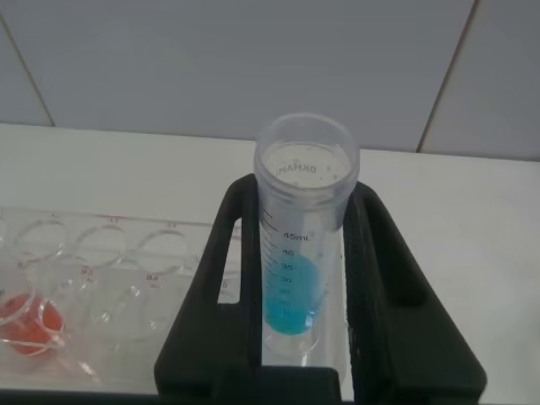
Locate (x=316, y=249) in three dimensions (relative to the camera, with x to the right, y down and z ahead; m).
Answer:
(0.016, 0.016, 0.127)

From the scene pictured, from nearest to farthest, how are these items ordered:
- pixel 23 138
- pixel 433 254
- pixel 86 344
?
pixel 86 344 < pixel 433 254 < pixel 23 138

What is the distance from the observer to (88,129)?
399 mm

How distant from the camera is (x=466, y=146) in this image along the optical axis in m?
0.37

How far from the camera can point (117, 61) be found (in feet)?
1.12

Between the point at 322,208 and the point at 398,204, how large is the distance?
0.24 m

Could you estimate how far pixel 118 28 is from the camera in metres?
0.32

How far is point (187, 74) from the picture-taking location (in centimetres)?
34.4

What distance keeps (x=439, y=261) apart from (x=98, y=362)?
25.5cm

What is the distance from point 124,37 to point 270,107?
145 millimetres

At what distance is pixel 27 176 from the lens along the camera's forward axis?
1.164 ft

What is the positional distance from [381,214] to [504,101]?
0.31 m

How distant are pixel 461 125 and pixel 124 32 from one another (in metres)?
0.33

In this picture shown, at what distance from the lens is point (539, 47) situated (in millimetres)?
298

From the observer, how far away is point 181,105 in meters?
0.37

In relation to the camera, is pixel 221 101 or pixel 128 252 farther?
pixel 221 101

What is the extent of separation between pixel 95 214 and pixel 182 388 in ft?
0.96

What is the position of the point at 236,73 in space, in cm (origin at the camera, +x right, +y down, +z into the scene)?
(-3.1, -11.9, 33.9)

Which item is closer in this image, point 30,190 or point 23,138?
point 30,190

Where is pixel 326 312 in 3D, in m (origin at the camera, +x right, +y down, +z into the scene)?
(0.040, 0.076, 0.254)

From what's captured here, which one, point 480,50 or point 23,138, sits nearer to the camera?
point 480,50

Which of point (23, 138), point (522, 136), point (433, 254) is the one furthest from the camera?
point (23, 138)

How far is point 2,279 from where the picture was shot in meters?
0.17
